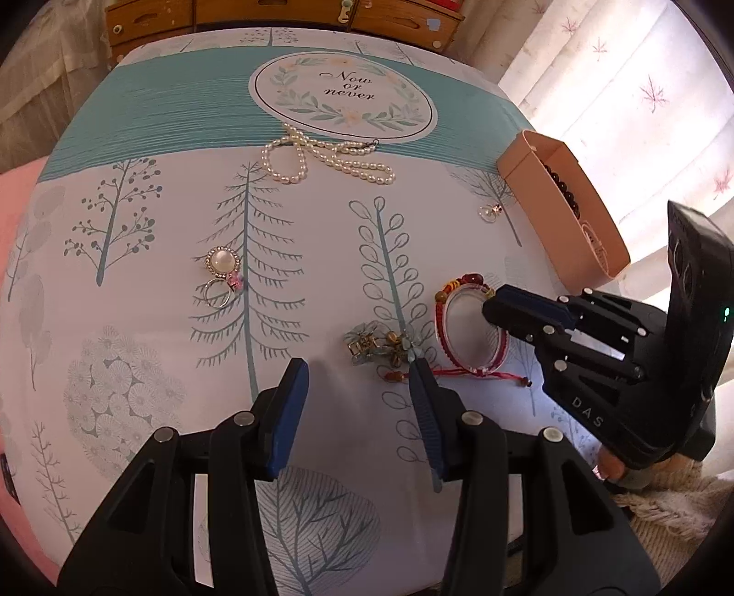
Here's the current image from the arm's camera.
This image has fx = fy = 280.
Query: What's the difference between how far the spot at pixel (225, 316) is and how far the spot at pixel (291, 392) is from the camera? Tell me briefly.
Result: Close to 42 mm.
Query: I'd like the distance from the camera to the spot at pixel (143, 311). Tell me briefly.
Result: Approximately 121 mm.
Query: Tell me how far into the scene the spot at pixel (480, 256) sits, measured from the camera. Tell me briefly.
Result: About 197 mm.
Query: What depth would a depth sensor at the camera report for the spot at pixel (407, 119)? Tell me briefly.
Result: It's about 245 mm away.
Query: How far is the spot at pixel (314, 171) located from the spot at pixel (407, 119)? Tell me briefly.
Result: It's about 132 mm.
